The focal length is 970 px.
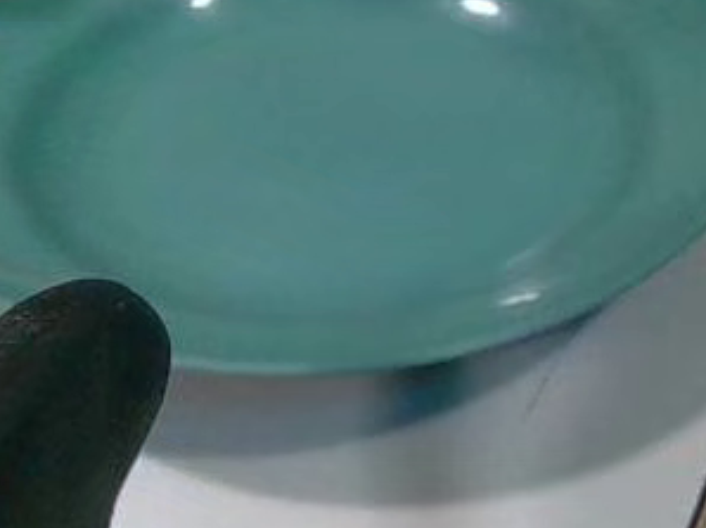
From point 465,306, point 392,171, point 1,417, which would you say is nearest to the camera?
point 1,417

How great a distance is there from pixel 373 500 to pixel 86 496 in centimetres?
11.9

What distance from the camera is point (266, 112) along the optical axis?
285 mm

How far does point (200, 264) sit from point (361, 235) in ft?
0.134

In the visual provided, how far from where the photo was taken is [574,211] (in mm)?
243

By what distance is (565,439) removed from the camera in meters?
0.203

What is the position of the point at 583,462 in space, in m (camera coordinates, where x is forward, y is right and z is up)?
(0.199, 0.048, -0.041)

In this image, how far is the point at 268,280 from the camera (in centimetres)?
23.5

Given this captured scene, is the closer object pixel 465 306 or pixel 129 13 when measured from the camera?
pixel 465 306

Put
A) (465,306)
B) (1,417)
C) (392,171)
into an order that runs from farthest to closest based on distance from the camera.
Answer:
(392,171) → (465,306) → (1,417)

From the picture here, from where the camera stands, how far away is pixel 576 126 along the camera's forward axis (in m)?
0.268

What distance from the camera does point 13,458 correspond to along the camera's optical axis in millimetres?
68

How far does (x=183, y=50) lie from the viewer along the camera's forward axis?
0.310 meters

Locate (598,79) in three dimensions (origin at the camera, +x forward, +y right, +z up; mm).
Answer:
(279, 72, 54)

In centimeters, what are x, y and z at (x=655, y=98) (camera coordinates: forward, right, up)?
(26.2, 8.4, 4.6)

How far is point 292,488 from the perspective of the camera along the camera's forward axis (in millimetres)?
197

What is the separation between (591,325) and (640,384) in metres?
0.019

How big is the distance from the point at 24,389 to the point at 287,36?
25.4 cm

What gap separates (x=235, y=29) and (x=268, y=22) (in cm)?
1.1

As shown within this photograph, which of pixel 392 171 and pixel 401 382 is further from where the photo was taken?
pixel 392 171

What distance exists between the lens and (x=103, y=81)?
29.5 centimetres

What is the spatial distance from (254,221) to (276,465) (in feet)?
0.240

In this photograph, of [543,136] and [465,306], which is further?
[543,136]
